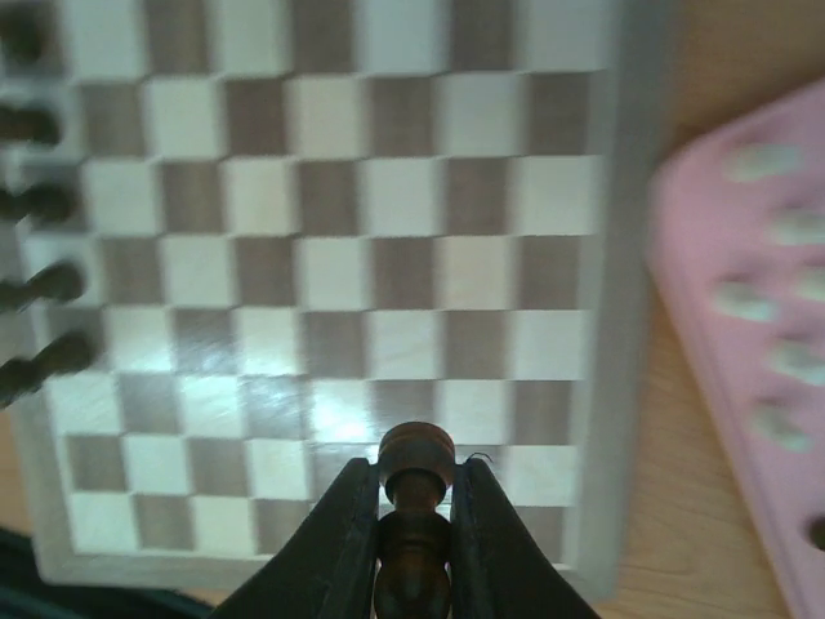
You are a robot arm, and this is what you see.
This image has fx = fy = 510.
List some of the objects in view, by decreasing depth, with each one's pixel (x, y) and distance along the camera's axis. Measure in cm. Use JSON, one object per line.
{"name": "white chess piece", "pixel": [770, 419], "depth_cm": 23.2}
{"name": "white chess piece", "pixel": [792, 357], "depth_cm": 22.8}
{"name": "white chess piece", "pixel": [740, 299], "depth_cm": 21.7}
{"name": "dark chess piece", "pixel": [72, 352], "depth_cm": 21.4}
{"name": "pink tray", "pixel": [709, 227], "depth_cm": 20.7}
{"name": "white chess piece", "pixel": [792, 227], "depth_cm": 20.5}
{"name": "dark chess piece", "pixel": [59, 283], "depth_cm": 20.5}
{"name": "checkered chessboard", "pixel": [304, 231], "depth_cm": 20.5}
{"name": "white chess piece", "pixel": [750, 163], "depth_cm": 19.9}
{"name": "dark chess piece", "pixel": [47, 203], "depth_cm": 19.7}

